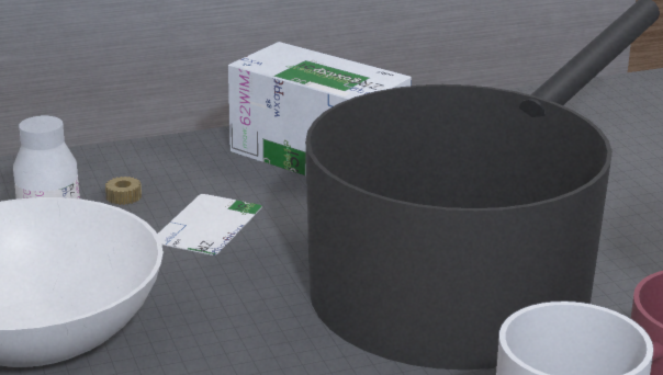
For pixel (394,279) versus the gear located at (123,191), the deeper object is the gear located at (123,191).
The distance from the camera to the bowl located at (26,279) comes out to 938 mm.
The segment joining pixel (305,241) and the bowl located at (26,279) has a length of 206 mm.
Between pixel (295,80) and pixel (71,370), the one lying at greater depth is pixel (295,80).
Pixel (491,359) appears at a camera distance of 861 mm.
